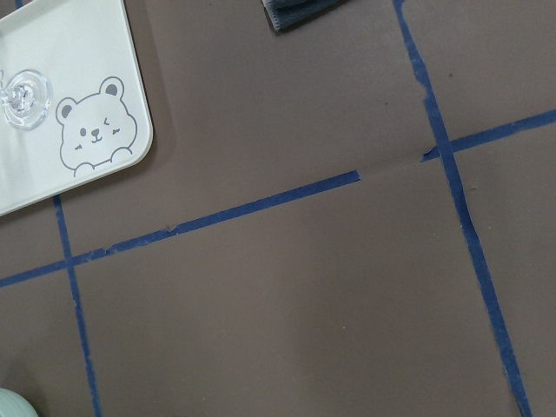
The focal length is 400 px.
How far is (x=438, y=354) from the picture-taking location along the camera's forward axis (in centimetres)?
32.6

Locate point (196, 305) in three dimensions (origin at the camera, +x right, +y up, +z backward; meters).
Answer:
(-0.081, -0.096, -0.393)

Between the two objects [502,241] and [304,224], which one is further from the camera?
[304,224]

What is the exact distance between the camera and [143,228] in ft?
1.361

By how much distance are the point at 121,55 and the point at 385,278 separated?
354 mm

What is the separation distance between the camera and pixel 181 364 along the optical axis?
1.298ft

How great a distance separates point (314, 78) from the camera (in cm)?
36.7

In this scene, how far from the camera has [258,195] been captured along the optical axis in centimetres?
37.8

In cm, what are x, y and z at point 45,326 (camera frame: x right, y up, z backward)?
(-26.1, -13.3, -44.8)

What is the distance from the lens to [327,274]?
35.6cm

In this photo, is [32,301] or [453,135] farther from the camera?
[32,301]

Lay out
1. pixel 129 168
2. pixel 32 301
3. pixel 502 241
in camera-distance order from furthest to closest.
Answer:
pixel 32 301
pixel 129 168
pixel 502 241

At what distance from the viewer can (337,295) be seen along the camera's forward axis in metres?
0.352

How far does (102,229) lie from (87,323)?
10.2 centimetres

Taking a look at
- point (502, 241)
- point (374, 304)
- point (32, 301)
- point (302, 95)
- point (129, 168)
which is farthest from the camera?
point (32, 301)

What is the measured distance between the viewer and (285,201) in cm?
37.0

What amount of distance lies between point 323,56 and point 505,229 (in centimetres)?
21.2

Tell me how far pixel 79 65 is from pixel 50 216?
0.566 ft

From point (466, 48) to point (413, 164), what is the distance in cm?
10.4

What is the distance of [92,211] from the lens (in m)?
0.435

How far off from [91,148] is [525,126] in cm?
41.5

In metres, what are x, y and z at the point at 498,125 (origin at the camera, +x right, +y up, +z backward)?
(0.175, 0.065, -0.320)
